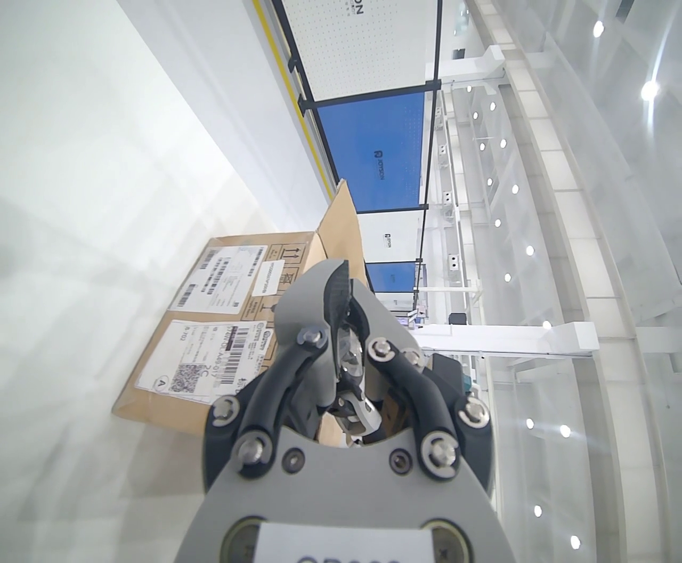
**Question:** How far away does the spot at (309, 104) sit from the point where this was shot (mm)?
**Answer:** It's roughly 2160 mm from the lens.

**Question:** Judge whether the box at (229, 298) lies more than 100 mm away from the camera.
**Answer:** yes

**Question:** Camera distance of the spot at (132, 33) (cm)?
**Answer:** I'd estimate 23.3 cm.

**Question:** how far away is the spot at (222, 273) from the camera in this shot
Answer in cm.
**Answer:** The depth is 31.1 cm.

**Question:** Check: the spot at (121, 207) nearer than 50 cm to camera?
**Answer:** yes

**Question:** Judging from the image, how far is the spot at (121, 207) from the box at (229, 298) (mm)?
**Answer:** Just about 137 mm.

